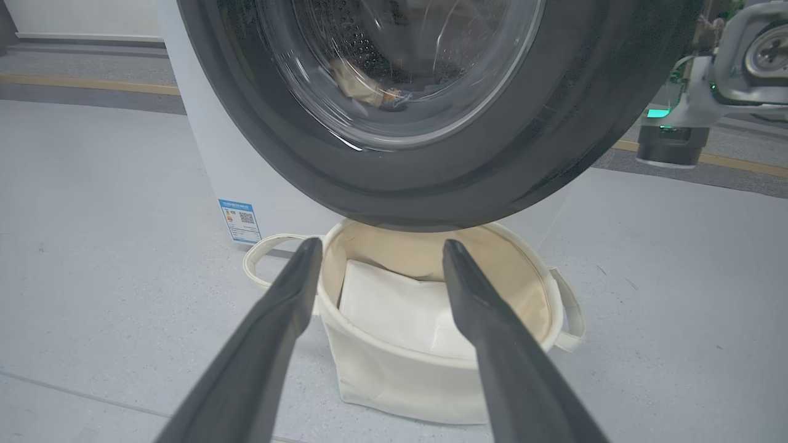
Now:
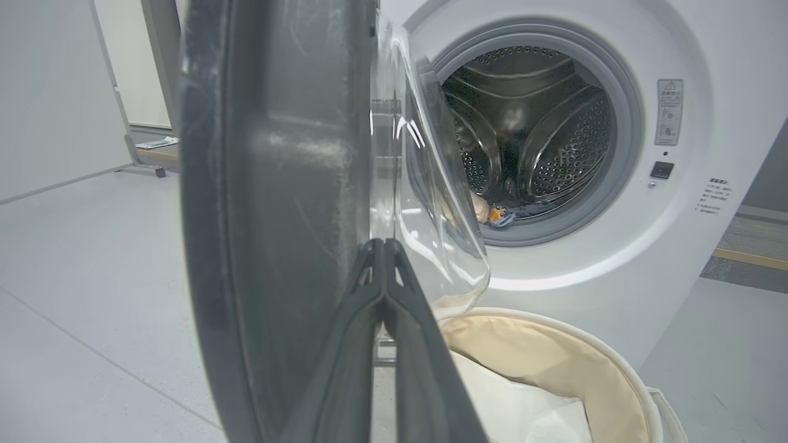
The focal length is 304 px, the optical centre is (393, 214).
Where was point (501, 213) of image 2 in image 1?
[396, 94]
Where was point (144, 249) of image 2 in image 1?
out of view
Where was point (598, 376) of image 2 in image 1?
[501, 261]
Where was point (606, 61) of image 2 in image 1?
out of view
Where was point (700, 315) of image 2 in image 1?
[588, 199]
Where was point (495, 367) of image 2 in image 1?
[403, 269]
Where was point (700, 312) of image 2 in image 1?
[588, 197]
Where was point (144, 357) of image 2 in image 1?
out of view
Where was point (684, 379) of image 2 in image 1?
[575, 255]
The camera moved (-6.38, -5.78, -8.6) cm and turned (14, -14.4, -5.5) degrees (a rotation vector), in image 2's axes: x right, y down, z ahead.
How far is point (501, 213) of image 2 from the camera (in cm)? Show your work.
Same point in image 1: (396, 94)
Lens distortion: small
Without the rotation = (396, 94) rotated by (-14, 14.4, 5.5) degrees = (480, 176)
Shift in y = 176 - 213 = -37 px
Pixels from centre = 176 - 214 = -38 px
Depth = (focal length × move down - pixels from centre × move ahead) / shift = (304 × (-5.78) - (-38) × (-8.6)) / (-37) = (-1757.12 - 326.8) / (-37) = -2083.92 / (-37) = 56.3 cm
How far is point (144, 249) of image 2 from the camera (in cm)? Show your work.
Same point in image 1: out of view, so can't triangulate
Depth ≈ 107.3 cm
